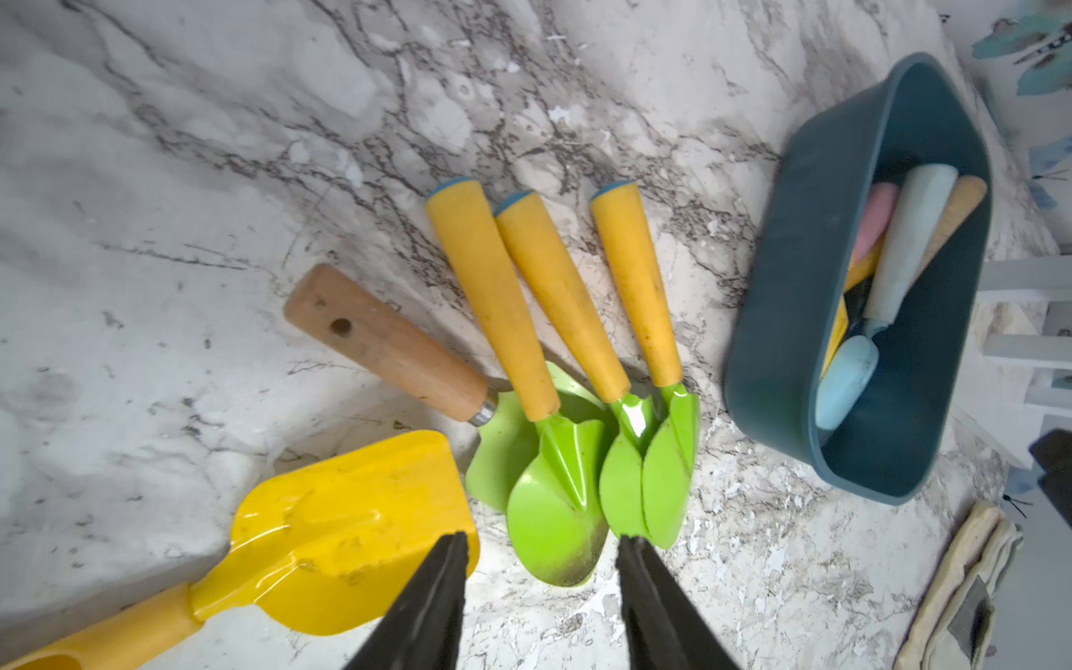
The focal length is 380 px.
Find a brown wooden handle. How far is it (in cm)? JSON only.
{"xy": [383, 342], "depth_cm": 13.5}
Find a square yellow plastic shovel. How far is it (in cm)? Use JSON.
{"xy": [349, 523], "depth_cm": 15.4}
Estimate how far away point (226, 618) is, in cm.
14.9
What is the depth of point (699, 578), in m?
0.262
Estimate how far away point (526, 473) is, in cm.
16.7
